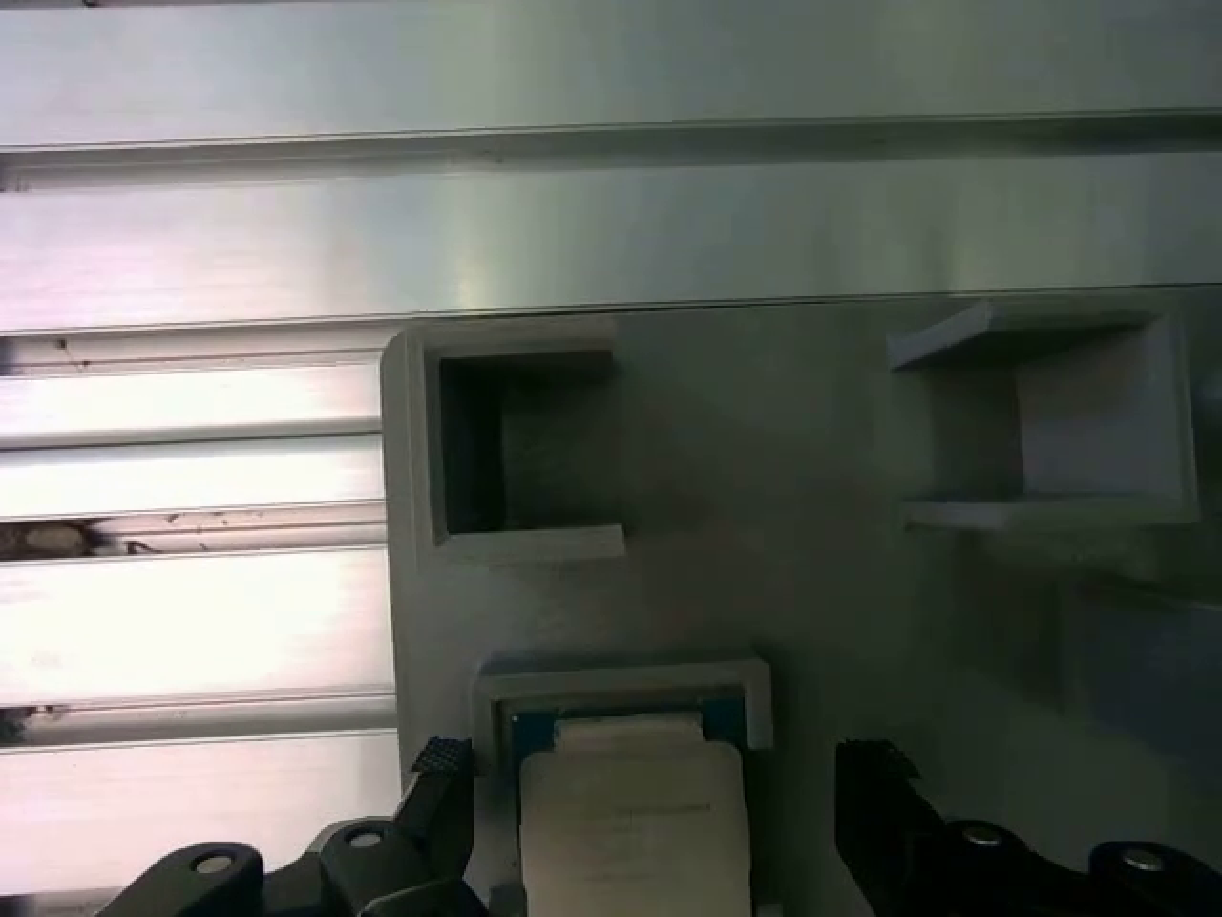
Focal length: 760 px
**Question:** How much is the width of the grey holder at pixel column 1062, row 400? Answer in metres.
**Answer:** 0.045 metres

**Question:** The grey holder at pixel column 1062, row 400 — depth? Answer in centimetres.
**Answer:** 14.5 centimetres

